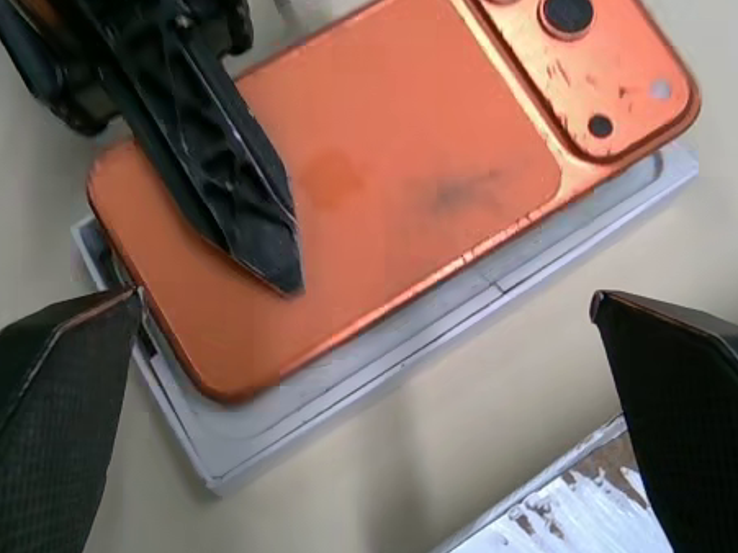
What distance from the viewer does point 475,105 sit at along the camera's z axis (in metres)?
0.18

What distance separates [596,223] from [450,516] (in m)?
0.10

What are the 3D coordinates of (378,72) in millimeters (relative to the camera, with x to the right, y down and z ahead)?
(3, -57, 178)

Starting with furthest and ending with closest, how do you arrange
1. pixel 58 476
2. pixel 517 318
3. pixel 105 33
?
pixel 517 318, pixel 105 33, pixel 58 476

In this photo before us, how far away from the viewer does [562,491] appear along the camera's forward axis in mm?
176

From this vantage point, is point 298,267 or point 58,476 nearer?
point 58,476

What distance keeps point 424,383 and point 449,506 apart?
0.116ft

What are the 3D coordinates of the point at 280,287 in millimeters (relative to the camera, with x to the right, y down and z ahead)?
(-22, 3, 160)

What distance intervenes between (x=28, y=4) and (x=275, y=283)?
0.291 feet

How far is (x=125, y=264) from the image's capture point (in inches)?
6.39

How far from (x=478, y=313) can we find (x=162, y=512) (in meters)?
0.11

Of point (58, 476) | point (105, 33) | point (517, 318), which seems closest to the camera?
point (58, 476)

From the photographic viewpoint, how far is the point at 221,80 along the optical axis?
153 millimetres

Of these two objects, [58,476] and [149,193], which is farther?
[149,193]

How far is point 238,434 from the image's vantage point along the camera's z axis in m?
0.18

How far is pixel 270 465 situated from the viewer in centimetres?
18.7

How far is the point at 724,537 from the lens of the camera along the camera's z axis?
73 millimetres

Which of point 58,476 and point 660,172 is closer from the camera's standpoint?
point 58,476

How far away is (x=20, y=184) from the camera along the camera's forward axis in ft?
0.72

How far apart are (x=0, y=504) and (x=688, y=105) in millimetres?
193

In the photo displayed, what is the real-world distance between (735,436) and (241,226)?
0.372 feet

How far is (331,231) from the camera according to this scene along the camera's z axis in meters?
0.17

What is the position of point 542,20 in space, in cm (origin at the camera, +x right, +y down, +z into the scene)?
(5.0, -7.4, 18.7)
